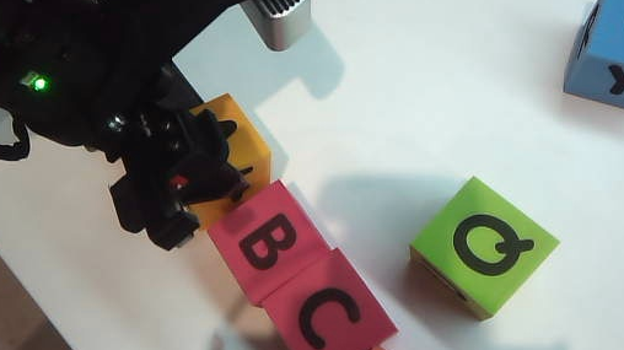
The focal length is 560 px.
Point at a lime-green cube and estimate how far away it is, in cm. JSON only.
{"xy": [483, 247], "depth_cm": 27.9}
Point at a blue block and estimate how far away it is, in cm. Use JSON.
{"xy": [619, 59], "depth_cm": 29.3}
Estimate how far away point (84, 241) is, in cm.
38.3
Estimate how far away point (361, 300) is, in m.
0.284
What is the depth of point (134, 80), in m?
0.225
